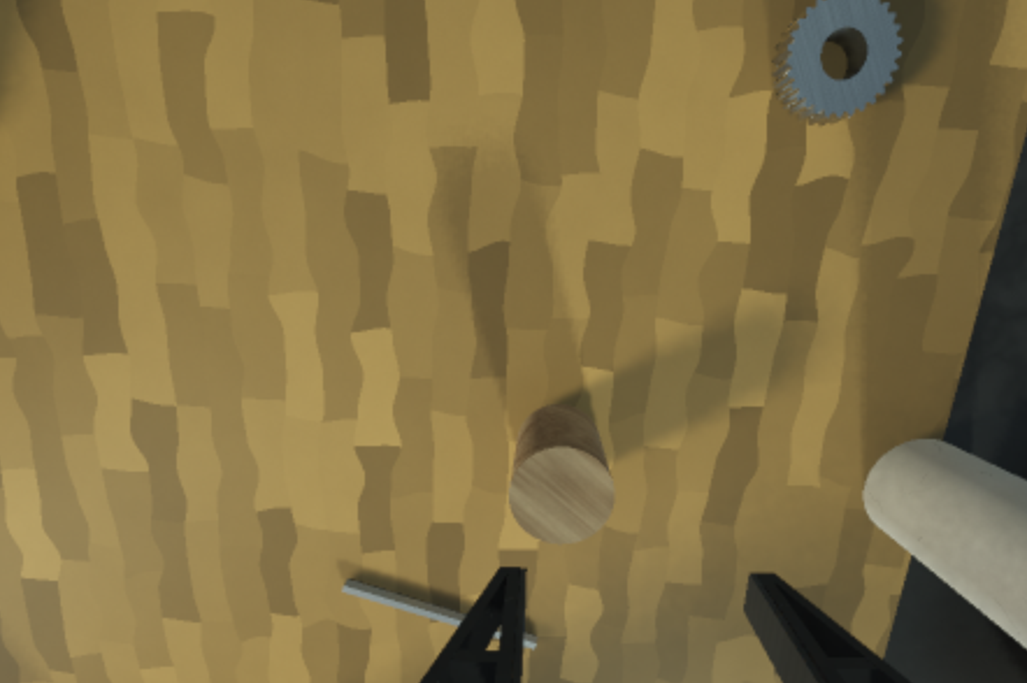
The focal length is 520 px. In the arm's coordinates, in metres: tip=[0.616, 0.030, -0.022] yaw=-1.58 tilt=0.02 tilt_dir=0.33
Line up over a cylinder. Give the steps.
Cylinder: pixel (561, 477)
Spot straight below the gripper: (604, 468)
Error right in the picture ≈ -0.012 m
Error up in the picture ≈ -0.003 m
Picture right, in the arm's axes = (cos(yaw), sin(yaw)) = (cos(-1.58), sin(-1.58)) = (-0.009, -1.000)
Picture up, in the arm's axes = (-sin(yaw), cos(yaw)) = (1.000, -0.009)
Move = error right × picture right + error up × picture up = -0.012 × (-0.009, -1.000) + (-0.003) × (1.000, -0.009) = (-0.003, 0.012) m
New position = tip + move = (0.616, 0.030) + (-0.003, 0.012) = (0.613, 0.042) m
Length of the move = √((-0.003)² + 0.012²) = 0.012 m
Lined up before moving (within 0.02 m)? 0.012 < 0.02, so yes
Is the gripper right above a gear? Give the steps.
Gear: pixel (858, 45)
Spot straight below the gripper: (604, 468)
Error right in the picture ≈ 0.075 m
Error up in the picture ≈ 0.126 m
Picture right, in the arm's axes = (cos(yaw), sin(yaw)) = (cos(-1.58), sin(-1.58)) = (-0.009, -1.000)
Picture up, in the arm's axes = (-sin(yaw), cos(yaw)) = (1.000, -0.009)
Move = error right × picture right + error up × picture up = 0.075 × (-0.009, -1.000) + 0.126 × (1.000, -0.009) = (0.125, -0.076) m
New position = tip + move = (0.616, 0.030) + (0.125, -0.076) = (0.741, -0.046) m
Length of the move = √(0.125² + (-0.076)²) = 0.146 m
Lined up (within 0.02 m)? 0.146 ≥ 0.02, so no
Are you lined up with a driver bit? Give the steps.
Driver bit: pixel (417, 607)
Spot straight below the gripper: (604, 468)
Error right in the picture ≈ -0.066 m
Error up in the picture ≈ -0.081 m
Picture right, in the arm's axes = (cos(yaw), sin(yaw)) = (cos(-1.58), sin(-1.58)) = (-0.009, -1.000)
Picture up, in the arm's axes = (-sin(yaw), cos(yaw)) = (1.000, -0.009)
Move = error right × picture right + error up × picture up = -0.066 × (-0.009, -1.000) + (-0.081) × (1.000, -0.009) = (-0.080, 0.067) m
New position = tip + move = (0.616, 0.030) + (-0.080, 0.067) = (0.536, 0.097) m
Length of the move = √((-0.080)² + 0.067²) = 0.104 m
Lined up (within 0.02 m)? 0.104 ≥ 0.02, so no
